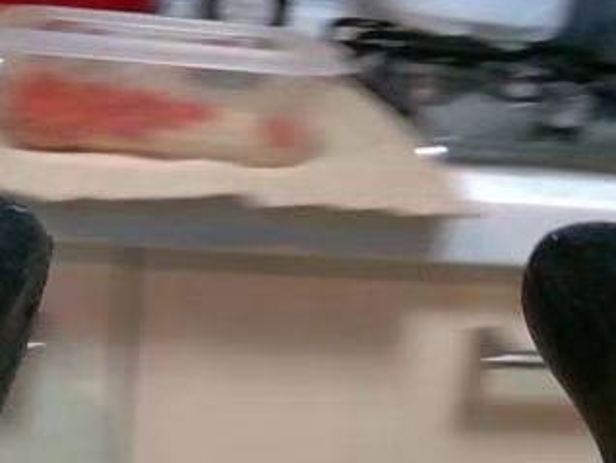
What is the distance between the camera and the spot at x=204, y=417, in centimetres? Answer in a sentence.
The camera is separated from the spot at x=204, y=417 by 43.9 cm.

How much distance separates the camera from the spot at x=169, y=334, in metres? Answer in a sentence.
From the lens, the spot at x=169, y=334 is about 0.418 m away.

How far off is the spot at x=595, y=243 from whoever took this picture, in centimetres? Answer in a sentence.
Looking through the camera, the spot at x=595, y=243 is about 9.4 cm away.

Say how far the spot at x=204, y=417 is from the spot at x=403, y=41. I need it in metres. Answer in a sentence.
distance from the spot at x=204, y=417 to the spot at x=403, y=41 is roughly 0.428 m

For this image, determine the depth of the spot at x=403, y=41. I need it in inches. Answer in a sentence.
Looking through the camera, the spot at x=403, y=41 is about 28.7 in away.

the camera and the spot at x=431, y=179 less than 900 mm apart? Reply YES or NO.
YES

